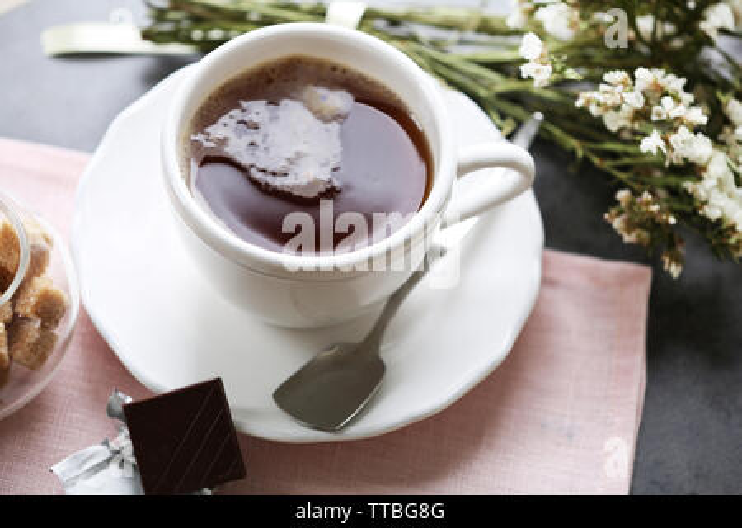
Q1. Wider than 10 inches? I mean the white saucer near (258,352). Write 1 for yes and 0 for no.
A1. 0

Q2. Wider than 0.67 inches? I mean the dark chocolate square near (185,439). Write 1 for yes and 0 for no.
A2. 1

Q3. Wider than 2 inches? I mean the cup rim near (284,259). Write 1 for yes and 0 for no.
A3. 1

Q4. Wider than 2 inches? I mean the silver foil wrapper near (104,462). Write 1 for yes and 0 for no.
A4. 0

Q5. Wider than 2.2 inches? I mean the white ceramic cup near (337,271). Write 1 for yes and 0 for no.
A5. 1

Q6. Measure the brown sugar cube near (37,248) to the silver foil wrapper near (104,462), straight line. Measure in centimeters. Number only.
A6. 7.4

